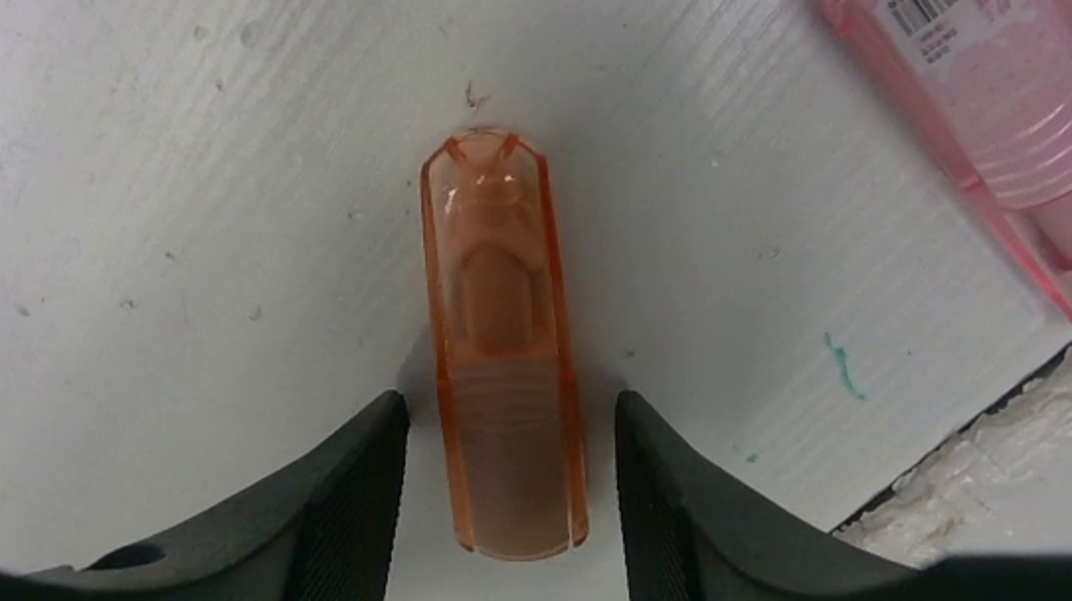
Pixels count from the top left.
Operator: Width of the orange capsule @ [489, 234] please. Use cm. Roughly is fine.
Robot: 2 centimetres
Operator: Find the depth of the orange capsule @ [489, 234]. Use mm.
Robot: 122 millimetres
